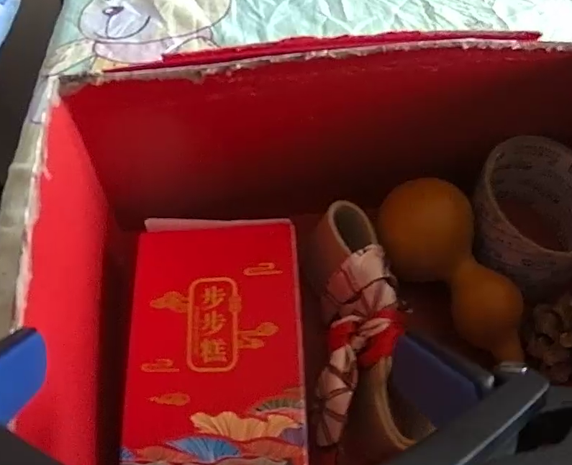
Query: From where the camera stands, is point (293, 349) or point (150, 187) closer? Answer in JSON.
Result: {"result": "point (293, 349)"}
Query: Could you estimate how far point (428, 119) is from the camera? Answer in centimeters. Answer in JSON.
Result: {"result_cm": 26.7}
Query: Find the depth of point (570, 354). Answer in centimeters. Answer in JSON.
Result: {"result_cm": 24.6}
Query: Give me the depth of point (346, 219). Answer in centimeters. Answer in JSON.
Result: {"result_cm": 27.4}
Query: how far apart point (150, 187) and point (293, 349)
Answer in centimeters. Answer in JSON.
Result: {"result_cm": 11.9}
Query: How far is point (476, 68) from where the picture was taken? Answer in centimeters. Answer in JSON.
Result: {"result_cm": 23.9}
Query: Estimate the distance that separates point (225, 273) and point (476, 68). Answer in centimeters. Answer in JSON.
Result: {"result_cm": 15.7}
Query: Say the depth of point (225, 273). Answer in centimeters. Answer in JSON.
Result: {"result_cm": 25.4}
